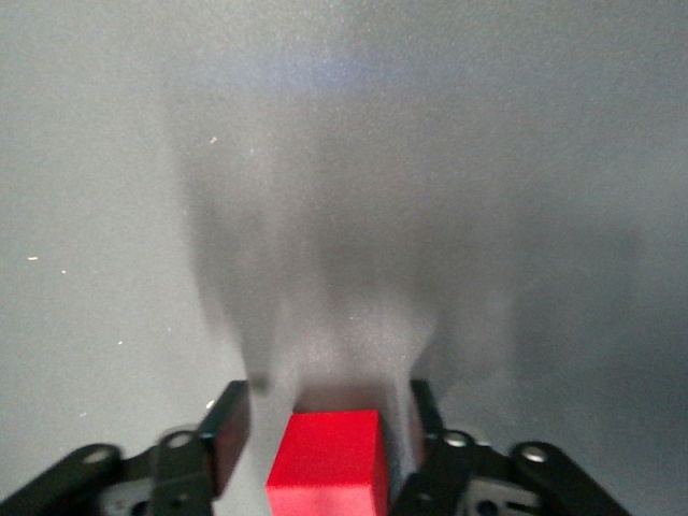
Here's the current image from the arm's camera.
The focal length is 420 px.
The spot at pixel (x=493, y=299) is 0 millimetres above the tabletop.
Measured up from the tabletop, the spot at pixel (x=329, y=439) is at 17 millimetres.
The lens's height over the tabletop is 130 millimetres.
